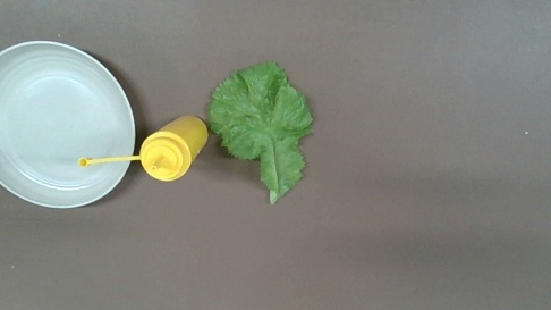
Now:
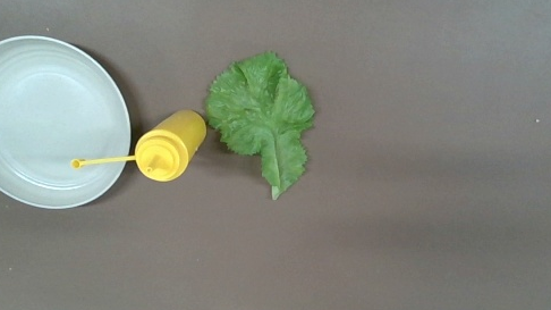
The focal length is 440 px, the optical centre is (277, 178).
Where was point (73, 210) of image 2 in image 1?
[77, 210]
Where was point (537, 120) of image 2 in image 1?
[527, 132]
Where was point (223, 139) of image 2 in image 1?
[224, 143]
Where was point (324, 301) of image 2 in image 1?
[319, 305]
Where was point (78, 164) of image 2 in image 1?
[85, 162]
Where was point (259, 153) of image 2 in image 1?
[258, 158]
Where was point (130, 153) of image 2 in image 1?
[135, 154]
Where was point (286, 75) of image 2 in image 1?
[286, 84]
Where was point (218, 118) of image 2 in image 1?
[219, 124]
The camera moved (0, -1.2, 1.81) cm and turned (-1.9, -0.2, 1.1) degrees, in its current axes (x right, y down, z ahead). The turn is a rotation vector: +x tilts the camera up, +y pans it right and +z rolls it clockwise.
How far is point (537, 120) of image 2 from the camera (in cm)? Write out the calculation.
Same point in image 1: (527, 132)
Lens distortion: small
With the camera's turn undone = (527, 132) rotated by (1.9, 0.2, -1.1) degrees = (529, 112)
Parallax in x = 529 - 537 = -8 px, too small to triangulate
Estimated depth ≈ 52.9 cm
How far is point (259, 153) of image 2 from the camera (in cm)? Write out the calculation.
Same point in image 1: (258, 158)
Lens distortion: small
With the camera's turn undone = (258, 158) rotated by (1.9, 0.2, -1.1) degrees = (259, 144)
Parallax in y = 144 - 153 = -9 px, too small to triangulate
Estimated depth ≈ 53.7 cm
